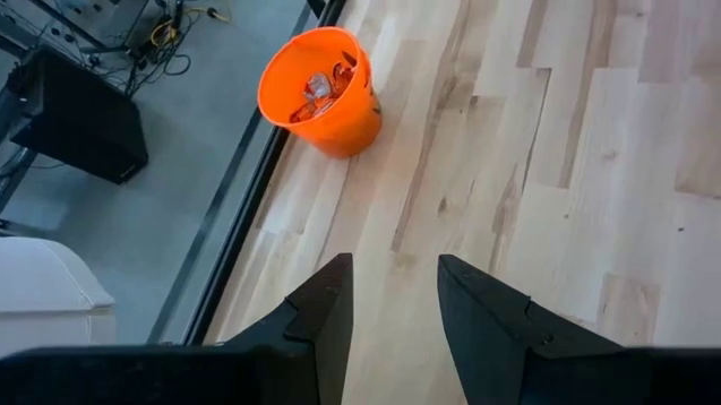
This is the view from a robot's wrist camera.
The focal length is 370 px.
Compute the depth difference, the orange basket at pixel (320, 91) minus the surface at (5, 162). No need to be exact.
around -175 cm
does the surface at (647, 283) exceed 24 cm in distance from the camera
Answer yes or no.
yes
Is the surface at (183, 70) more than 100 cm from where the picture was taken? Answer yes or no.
yes
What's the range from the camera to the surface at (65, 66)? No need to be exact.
around 200 cm
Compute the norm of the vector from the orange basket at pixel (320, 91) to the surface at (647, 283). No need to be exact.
around 42 cm
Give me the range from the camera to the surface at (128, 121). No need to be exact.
around 225 cm
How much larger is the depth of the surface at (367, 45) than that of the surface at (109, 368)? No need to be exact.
around 56 cm
